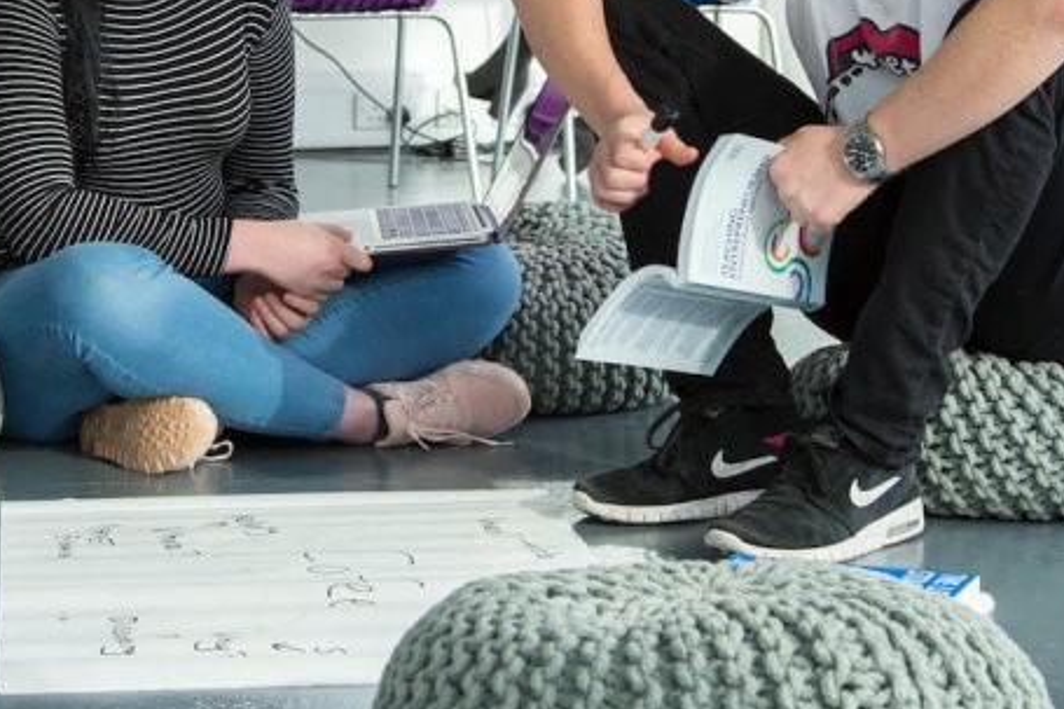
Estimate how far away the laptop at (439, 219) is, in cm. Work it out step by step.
Opposite edges: (331, 227), (562, 97)
True size ≈ 28.4 cm
Apparent size = √((562 − 331)² + (227 − 97)²) = 265 px
Focal length ≈ 2570 px
Depth = focal length × true size / apparent size = 2570 × 28.4 / 265 = 275.4 cm
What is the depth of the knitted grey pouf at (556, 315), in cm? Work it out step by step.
Opposite edges: (576, 202), (576, 417)
True size ≈ 24.9 cm
Apparent size = 417 − 202 = 215 px
Depth = focal length × true size / apparent size = 2570 × 24.9 / 215 = 297.6 cm
